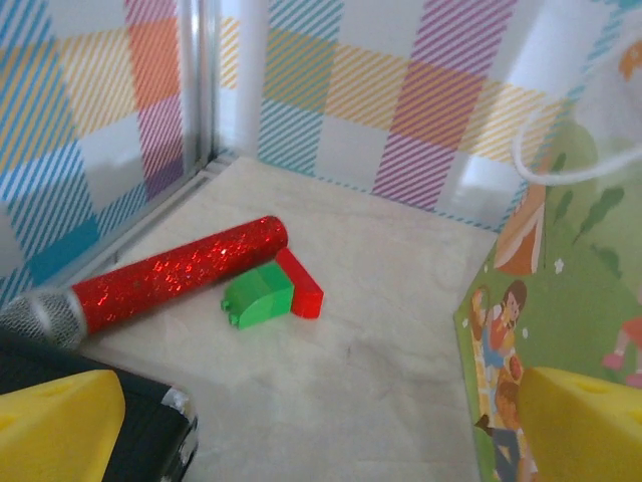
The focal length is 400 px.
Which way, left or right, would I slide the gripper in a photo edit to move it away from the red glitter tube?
right
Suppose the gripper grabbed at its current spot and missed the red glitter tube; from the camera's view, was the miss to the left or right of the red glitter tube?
right
